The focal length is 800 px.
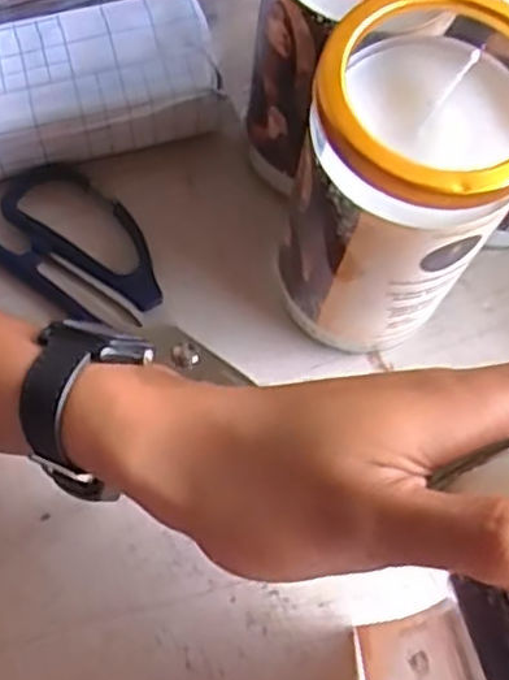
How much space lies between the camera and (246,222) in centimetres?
36.8

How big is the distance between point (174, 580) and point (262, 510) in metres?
0.12

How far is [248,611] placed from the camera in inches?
12.17

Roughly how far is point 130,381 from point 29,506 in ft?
0.37

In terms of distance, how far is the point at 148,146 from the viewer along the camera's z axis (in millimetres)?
369

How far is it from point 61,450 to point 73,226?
0.15 meters

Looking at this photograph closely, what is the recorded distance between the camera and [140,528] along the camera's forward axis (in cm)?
31.4

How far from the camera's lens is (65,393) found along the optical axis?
0.23 metres

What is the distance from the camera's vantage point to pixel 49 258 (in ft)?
1.13

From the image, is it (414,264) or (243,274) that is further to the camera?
(243,274)

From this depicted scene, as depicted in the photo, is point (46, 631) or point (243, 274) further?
point (243, 274)

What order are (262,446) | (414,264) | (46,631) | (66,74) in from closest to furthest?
1. (262,446)
2. (414,264)
3. (46,631)
4. (66,74)

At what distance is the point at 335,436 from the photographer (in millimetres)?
198

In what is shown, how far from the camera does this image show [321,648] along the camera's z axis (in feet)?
1.01

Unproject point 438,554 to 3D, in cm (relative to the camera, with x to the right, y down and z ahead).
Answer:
(4.0, 4.7, 18.1)

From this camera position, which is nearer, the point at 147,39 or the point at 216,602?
the point at 216,602

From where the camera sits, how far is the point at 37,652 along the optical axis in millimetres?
298

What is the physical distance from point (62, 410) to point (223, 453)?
0.05m

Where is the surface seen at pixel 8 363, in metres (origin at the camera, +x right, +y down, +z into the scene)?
(-0.075, 0.007, 0.238)

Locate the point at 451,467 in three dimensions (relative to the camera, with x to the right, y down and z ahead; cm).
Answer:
(4.7, 3.1, 20.1)

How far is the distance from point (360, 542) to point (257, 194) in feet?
0.72

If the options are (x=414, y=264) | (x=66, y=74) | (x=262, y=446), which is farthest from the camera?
(x=66, y=74)

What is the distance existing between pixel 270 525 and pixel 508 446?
6.0 cm
